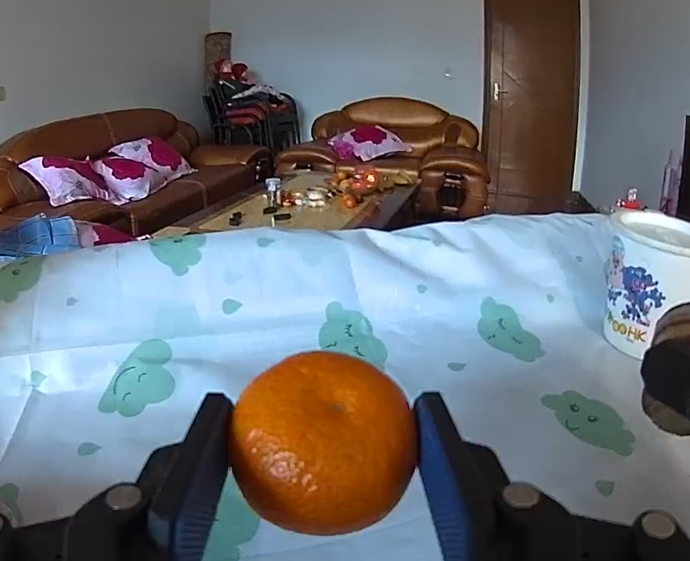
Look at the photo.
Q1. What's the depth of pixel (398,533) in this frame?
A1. The camera is 18.9 cm from pixel (398,533).

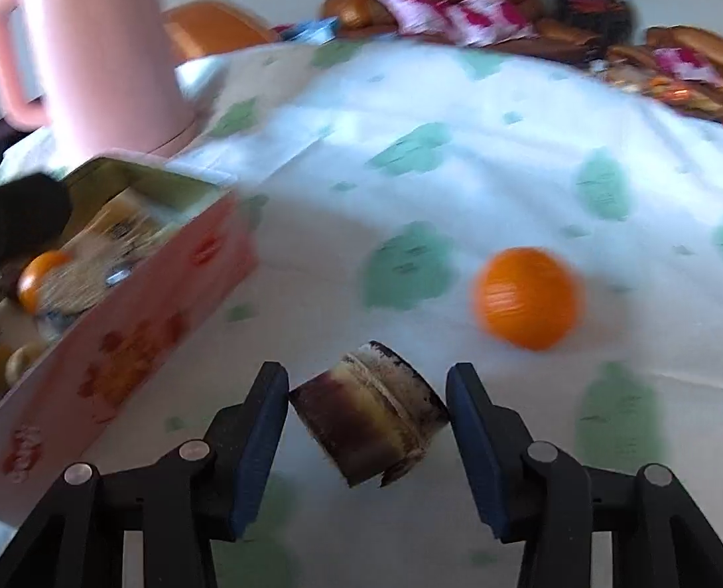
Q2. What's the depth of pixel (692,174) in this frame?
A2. The camera is 22.1 cm from pixel (692,174).

